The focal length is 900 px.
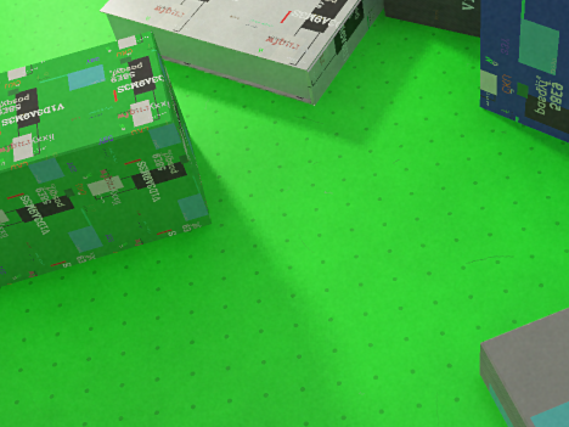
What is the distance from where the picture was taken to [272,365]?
37.8cm

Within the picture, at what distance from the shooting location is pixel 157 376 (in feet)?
1.259

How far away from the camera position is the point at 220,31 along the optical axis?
474mm

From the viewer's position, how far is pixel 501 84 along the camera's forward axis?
1.387ft
